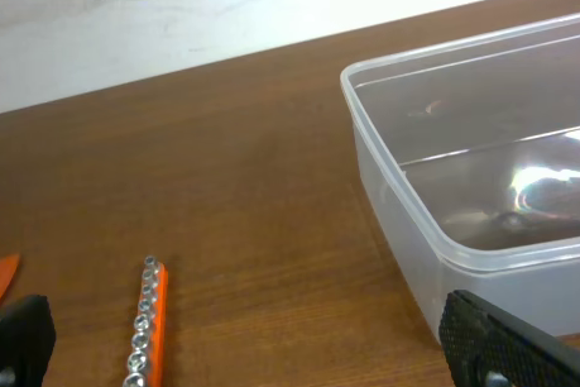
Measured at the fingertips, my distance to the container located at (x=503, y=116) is 12.4 inches.
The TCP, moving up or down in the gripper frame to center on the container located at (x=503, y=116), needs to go 1.3 inches down.
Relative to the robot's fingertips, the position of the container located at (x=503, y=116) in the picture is higher.
